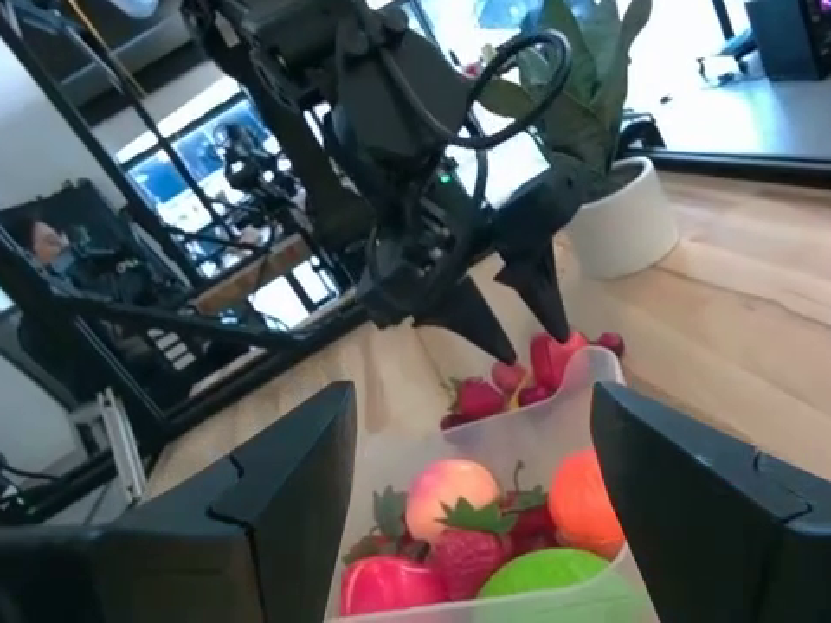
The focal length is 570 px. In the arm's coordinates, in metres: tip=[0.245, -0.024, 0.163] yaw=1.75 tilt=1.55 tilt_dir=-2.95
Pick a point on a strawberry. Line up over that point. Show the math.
Strawberry: at (470, 556)
Where the gripper would land: below the picture
Error right in the picture ≈ -0.068 m
Error up in the picture ≈ 0.109 m
Picture right, in the arm's axes = (cos(yaw), sin(yaw)) = (cos(1.75), sin(1.75)) = (-0.178, 0.984)
Picture up, in the arm's axes = (-sin(yaw), cos(yaw)) = (-0.984, -0.178)
Move = error right * picture right + error up * picture up = -0.068 * (-0.178, 0.984) + 0.109 * (-0.984, -0.178) = (-0.095, -0.086) m
Target = tip + move = (0.245, -0.024) + (-0.095, -0.086) = (0.150, -0.110) m
Distance to move = sqrt((-0.095)^2 + (-0.086)^2) = 0.128 m
Already lined up (within 0.02 m)? 0.128 >= 0.02, so no
